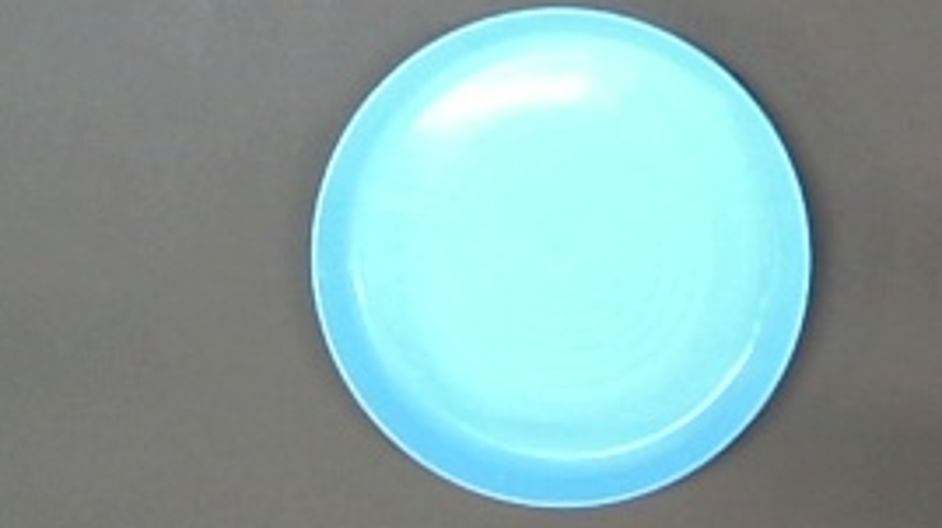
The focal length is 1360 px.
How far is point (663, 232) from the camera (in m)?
0.513
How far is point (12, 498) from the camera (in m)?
0.539
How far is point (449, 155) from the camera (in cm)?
51.5
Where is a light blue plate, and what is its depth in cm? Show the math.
Pixel: (558, 222)
Edges: (313, 258), (807, 258)
Size in pixels = 807 - 313 = 494 px
Actual size ≈ 18.5 cm
Depth = focal length * actual size / size in pixels = 1360 * 18.5 / 494 = 50.9 cm
